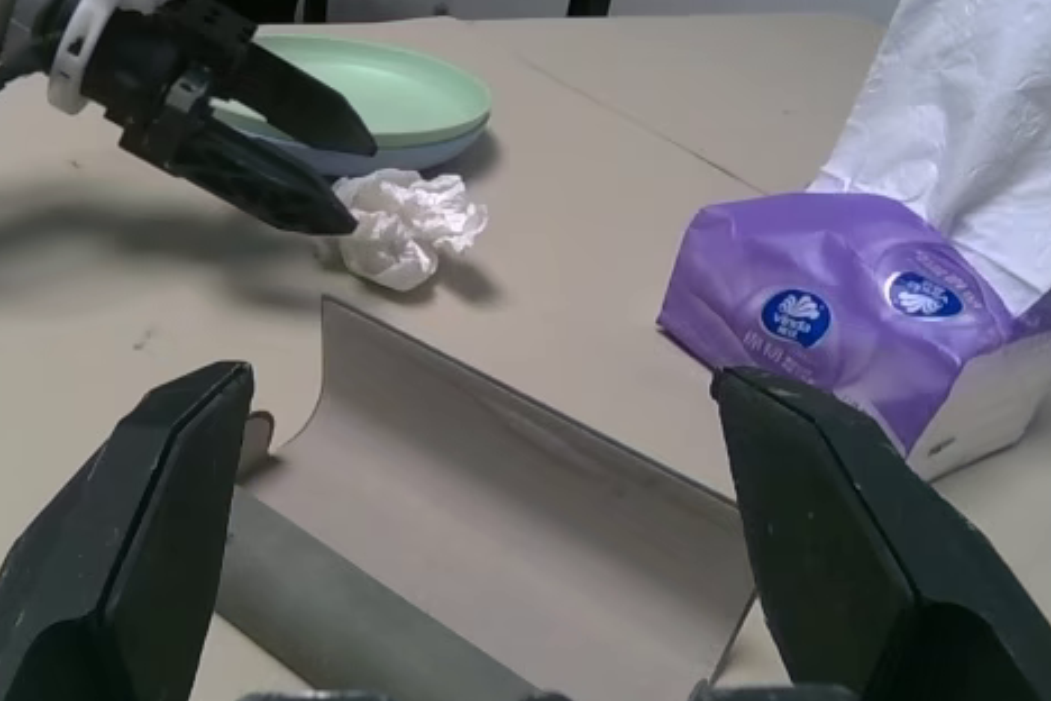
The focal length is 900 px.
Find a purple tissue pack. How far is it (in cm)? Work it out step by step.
Position in the image: (838, 293)
Edge pixels: (690, 225), (1037, 404)
Size in the image = √((1037 − 690)² + (404 − 225)²) = 390 px
Real size ≈ 14.9 cm
Distance = focal length × real size / size in the image = 900 × 14.9 / 390 = 34.4 cm
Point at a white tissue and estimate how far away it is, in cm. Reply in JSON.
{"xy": [982, 124], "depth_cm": 32.2}
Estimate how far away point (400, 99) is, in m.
0.582
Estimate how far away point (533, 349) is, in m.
0.377
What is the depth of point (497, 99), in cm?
65.4
